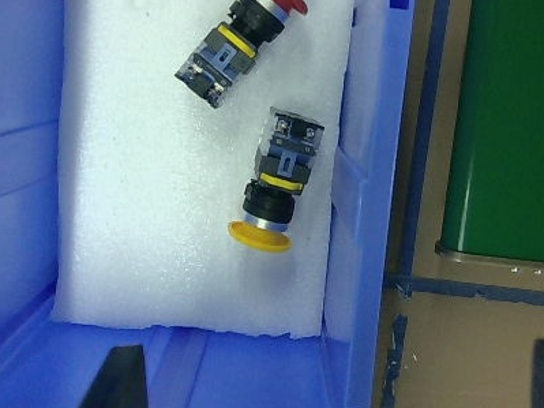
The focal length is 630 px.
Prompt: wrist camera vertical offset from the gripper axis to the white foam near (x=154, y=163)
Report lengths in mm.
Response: 12 millimeters up

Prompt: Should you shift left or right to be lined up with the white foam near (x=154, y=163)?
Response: left

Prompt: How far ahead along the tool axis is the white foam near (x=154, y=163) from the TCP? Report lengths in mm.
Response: 227 millimeters

